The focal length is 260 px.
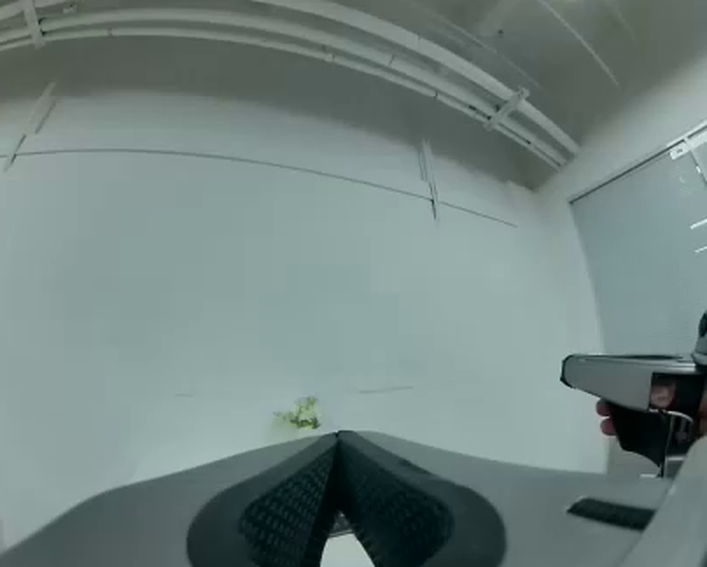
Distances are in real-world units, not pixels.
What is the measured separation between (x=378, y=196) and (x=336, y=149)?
1.334 feet

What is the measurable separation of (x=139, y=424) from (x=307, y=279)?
94.3cm

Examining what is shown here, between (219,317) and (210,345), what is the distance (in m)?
0.121

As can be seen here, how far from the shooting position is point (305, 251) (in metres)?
1.253

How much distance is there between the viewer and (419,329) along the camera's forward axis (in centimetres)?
137.1

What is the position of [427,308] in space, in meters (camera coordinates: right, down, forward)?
(0.413, 0.140, 1.433)

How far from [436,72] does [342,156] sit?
0.843m

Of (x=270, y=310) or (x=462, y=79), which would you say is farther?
(x=462, y=79)

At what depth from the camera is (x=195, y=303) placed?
0.992 meters

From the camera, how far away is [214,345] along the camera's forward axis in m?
0.975

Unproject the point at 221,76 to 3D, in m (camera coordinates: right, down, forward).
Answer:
(-0.879, -1.420, 1.413)

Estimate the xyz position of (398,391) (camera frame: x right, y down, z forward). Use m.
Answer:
(0.220, 0.524, 1.221)

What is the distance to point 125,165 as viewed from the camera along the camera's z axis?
101.4 centimetres

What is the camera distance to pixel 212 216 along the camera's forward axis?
1.126 metres

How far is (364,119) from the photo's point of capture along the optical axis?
175.3 cm

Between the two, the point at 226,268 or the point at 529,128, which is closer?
the point at 226,268

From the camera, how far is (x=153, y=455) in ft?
2.452

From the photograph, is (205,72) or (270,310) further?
(205,72)

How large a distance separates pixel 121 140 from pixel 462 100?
212.7cm

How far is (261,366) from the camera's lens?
40.29 inches

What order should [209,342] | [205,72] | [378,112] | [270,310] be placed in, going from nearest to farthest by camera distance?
[209,342], [270,310], [205,72], [378,112]

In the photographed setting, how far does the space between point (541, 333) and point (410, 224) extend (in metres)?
1.372

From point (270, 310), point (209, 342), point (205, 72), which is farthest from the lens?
point (205, 72)
